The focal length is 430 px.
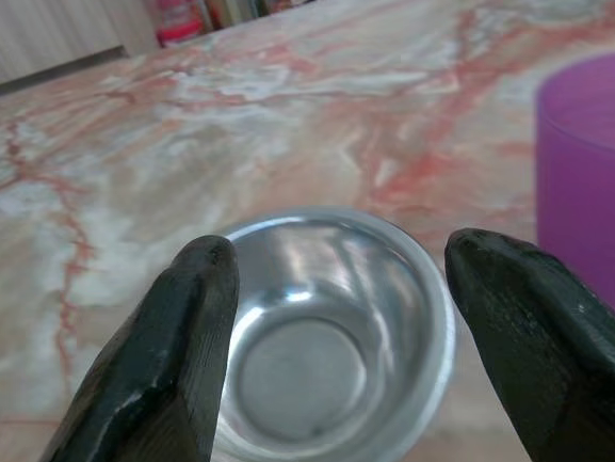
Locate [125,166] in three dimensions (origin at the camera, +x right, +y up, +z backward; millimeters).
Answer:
(-165, 58, -382)

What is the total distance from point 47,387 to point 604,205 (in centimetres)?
25.1

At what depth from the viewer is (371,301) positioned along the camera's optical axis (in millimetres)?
190

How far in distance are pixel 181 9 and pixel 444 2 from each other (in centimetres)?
73.4

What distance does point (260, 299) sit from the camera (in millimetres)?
201

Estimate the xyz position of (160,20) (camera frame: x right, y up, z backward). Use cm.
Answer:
(-35.6, 50.8, -100.8)

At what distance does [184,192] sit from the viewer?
1.052 feet

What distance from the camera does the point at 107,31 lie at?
78.6 cm

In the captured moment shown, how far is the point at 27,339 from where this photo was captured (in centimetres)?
24.1

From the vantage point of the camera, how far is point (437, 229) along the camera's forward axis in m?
0.23

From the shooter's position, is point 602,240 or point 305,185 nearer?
point 602,240

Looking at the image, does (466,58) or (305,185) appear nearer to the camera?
(305,185)

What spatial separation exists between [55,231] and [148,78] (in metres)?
0.33

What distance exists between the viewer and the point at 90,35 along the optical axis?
2.578 ft

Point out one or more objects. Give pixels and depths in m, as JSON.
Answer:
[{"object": "purple cup", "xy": [595, 169], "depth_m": 0.131}, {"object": "bowl", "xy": [316, 339], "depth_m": 0.192}]

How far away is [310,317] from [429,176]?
124 millimetres

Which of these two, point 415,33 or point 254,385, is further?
point 415,33

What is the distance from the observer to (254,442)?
0.16 meters
